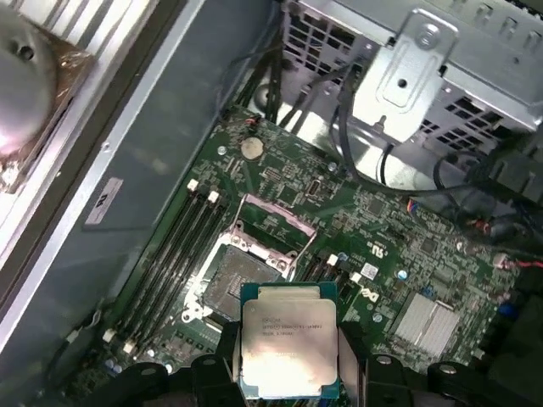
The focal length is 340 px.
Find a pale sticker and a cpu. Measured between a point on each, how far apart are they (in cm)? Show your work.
Pale sticker: pixel (103, 201), depth ≈ 19.4 cm
Cpu: pixel (284, 342), depth ≈ 15.3 cm
Offset in the image plane ≈ 12.2 cm
Depth offset = 19.4 - 15.3 = 4.1 cm
Distance = √(offset in the image plane² + depth offset²) = √(12.2² + 4.1²) = 12.9 cm
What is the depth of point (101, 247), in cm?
22.1
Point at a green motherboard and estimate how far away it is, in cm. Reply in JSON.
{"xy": [338, 204], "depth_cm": 30.3}
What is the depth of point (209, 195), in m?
0.286
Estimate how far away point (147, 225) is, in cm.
28.1
